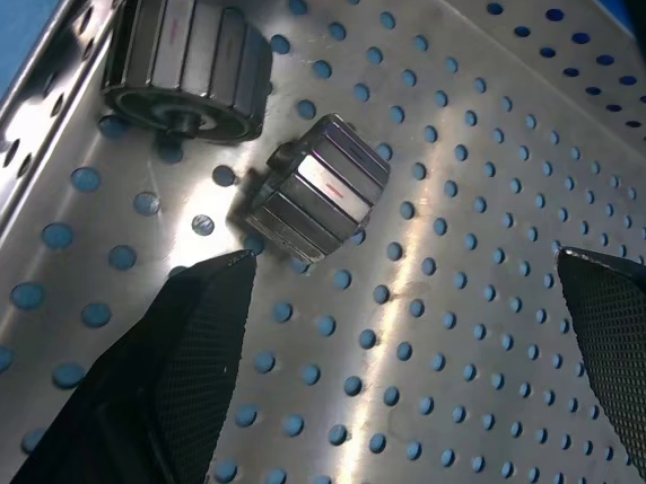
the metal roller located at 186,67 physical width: 1.5 inches
